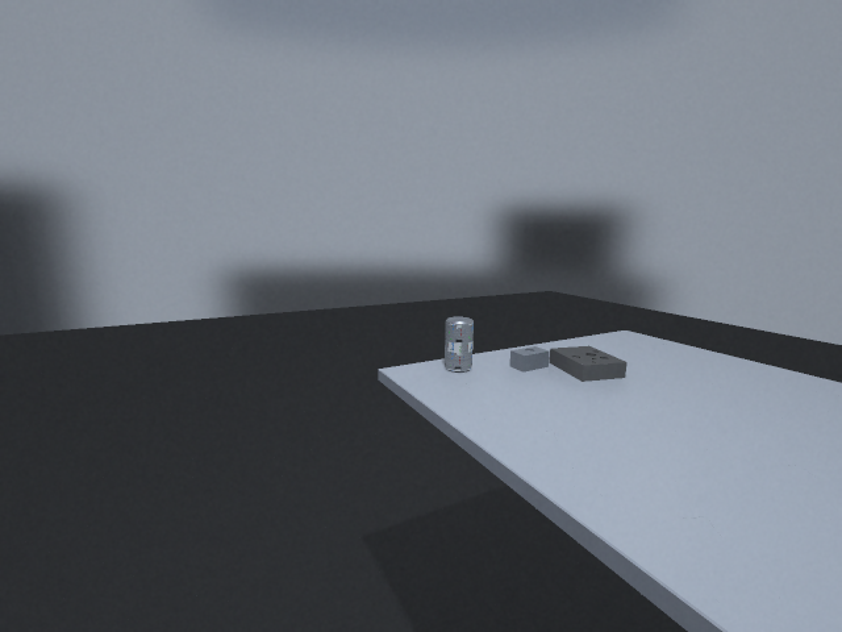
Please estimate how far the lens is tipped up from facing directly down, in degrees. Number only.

78

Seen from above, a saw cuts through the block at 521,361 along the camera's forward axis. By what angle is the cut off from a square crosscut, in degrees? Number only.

30

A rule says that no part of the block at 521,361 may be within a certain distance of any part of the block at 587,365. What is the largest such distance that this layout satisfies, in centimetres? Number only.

2.0

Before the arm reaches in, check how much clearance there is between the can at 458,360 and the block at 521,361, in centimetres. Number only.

9.8

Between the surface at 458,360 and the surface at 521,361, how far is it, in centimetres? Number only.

15.4

